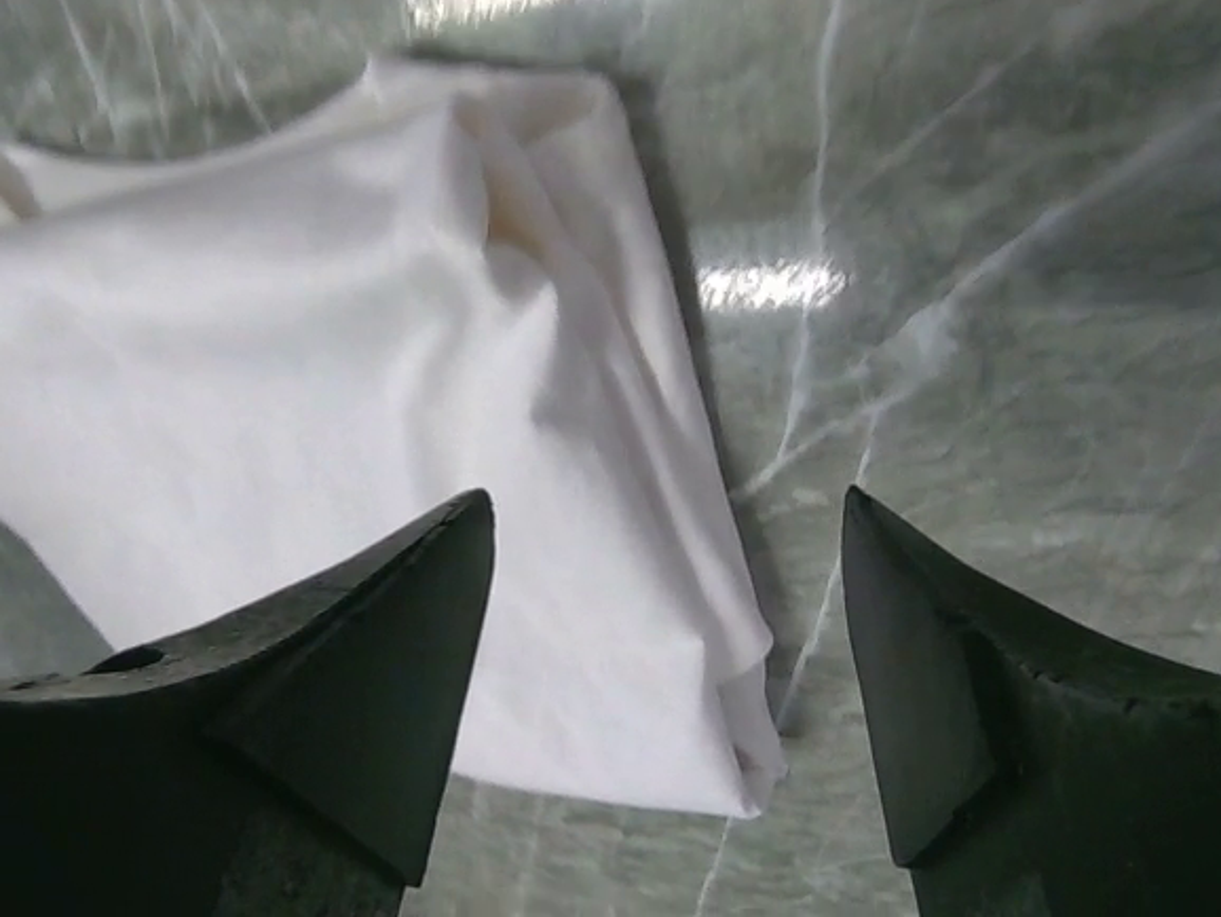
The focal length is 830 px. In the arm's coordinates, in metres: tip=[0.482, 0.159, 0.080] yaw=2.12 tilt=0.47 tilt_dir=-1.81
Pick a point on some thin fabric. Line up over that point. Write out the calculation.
Thin fabric: pixel (292, 337)
Spot straight below the gripper: (760, 353)
Error right in the picture ≈ -0.097 m
Error up in the picture ≈ 0.010 m
Picture right, in the arm's axes = (cos(yaw), sin(yaw)) = (cos(2.12), sin(2.12)) = (-0.522, 0.853)
Picture up, in the arm's axes = (-sin(yaw), cos(yaw)) = (-0.853, -0.522)
Move = error right * picture right + error up * picture up = -0.097 * (-0.522, 0.853) + 0.010 * (-0.853, -0.522) = (0.042, -0.088) m
Target = tip + move = (0.482, 0.159) + (0.042, -0.088) = (0.524, 0.071) m
Length of the move = sqrt(0.042^2 + (-0.088)^2) = 0.098 m
Lined up before the move (within 0.02 m)? 0.098 >= 0.02, so no
